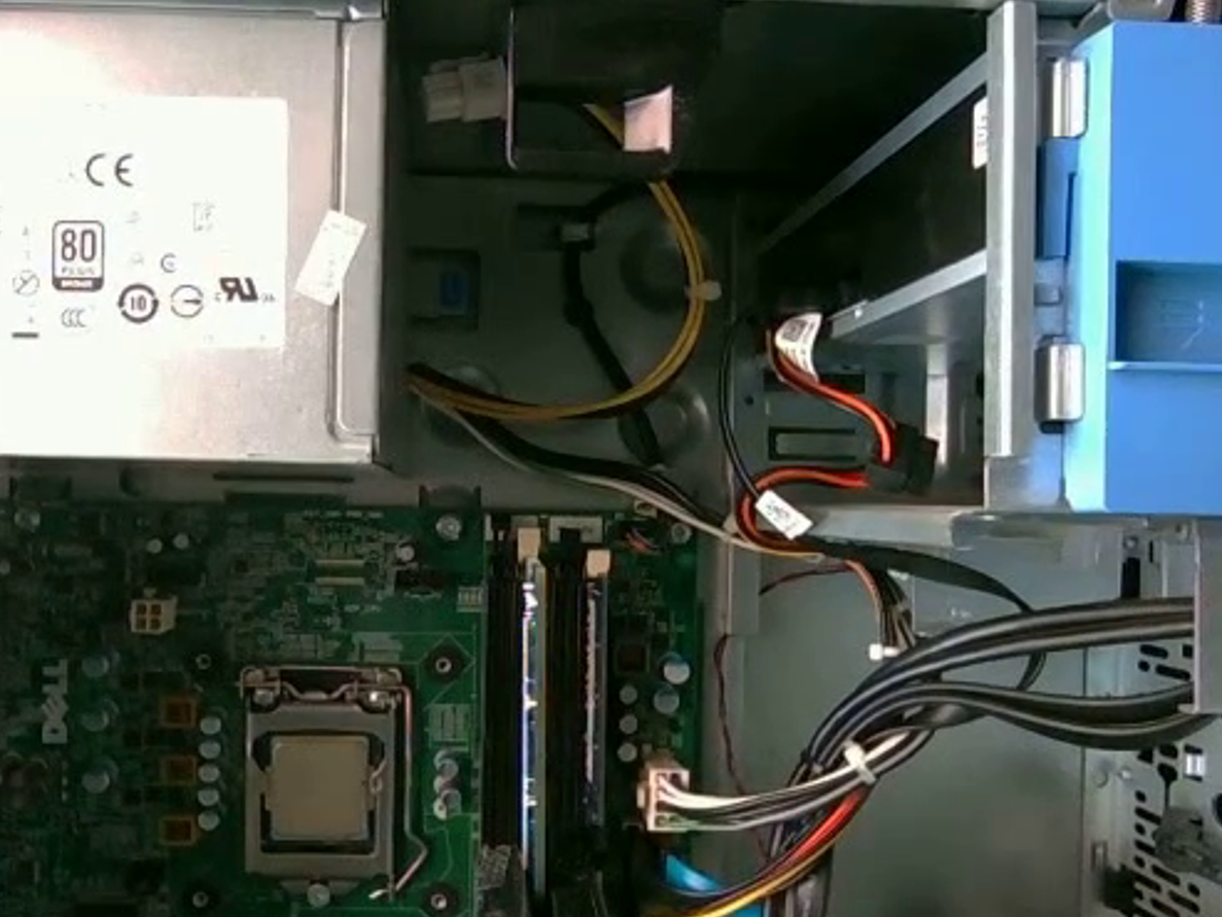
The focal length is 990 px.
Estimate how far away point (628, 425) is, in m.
0.320
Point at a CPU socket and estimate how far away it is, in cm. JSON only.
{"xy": [325, 772], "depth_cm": 30.4}
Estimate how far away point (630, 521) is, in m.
0.310
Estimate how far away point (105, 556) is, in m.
0.308
